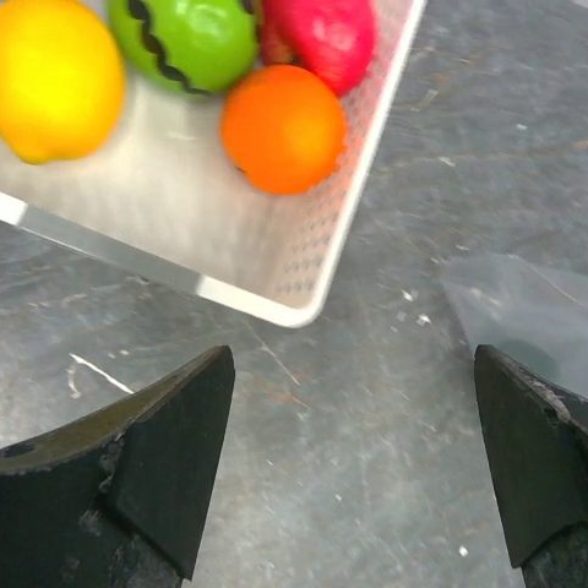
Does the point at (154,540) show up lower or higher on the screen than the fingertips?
The point at (154,540) is lower in the frame.
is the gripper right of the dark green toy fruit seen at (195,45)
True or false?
True
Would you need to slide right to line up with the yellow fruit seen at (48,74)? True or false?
False
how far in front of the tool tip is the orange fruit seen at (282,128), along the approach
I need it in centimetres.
Approximately 16.3 centimetres.
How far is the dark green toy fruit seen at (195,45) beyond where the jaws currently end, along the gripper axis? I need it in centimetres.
Around 18.2 centimetres forward.
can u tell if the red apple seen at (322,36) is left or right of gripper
I'd say left.
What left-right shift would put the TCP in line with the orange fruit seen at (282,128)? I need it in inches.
It comes to 1.6 inches left.
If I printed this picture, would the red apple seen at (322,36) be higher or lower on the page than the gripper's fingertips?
In the picture, the red apple seen at (322,36) appears higher than the gripper's fingertips.
